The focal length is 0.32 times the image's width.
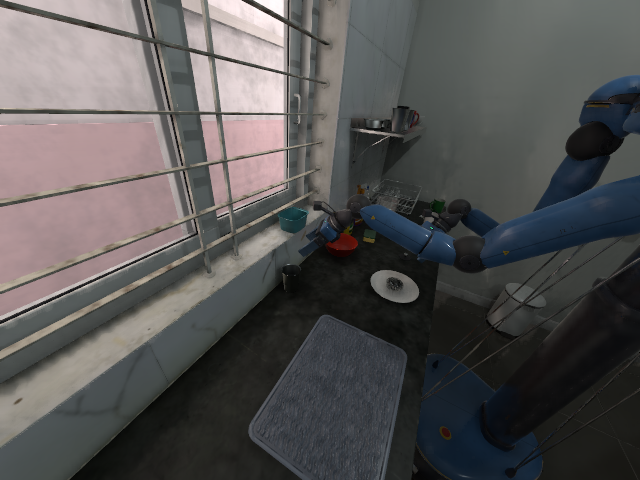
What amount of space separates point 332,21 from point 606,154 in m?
0.962

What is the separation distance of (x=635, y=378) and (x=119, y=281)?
3011 mm

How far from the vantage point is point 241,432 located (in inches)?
20.22

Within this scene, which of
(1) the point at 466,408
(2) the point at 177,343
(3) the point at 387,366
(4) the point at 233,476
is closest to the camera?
(4) the point at 233,476

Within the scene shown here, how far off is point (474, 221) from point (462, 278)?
1.527 m

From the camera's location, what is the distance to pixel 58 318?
443 mm

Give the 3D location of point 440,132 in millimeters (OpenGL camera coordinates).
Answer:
(898, 801, -1698)

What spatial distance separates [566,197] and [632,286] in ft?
0.969

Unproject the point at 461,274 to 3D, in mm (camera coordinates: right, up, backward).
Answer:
(1284, -313, -2069)

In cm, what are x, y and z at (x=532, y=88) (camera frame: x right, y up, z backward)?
(129.6, 92.4, -139.0)

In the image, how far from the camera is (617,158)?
134.8 centimetres

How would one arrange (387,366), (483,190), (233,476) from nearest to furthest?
(233,476) < (387,366) < (483,190)

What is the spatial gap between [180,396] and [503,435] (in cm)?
123.7

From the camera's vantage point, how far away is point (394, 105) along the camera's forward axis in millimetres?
1691

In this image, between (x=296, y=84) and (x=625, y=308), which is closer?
(x=625, y=308)

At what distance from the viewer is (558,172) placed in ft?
2.464

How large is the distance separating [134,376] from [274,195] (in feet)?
2.409

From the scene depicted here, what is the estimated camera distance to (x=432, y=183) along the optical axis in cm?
186.7

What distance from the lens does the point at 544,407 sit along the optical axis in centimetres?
80.1

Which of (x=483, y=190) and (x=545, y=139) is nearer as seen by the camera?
(x=545, y=139)

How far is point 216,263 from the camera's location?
2.392 feet

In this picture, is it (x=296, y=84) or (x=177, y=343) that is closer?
(x=177, y=343)

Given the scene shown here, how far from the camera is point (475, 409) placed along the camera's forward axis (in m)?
1.097
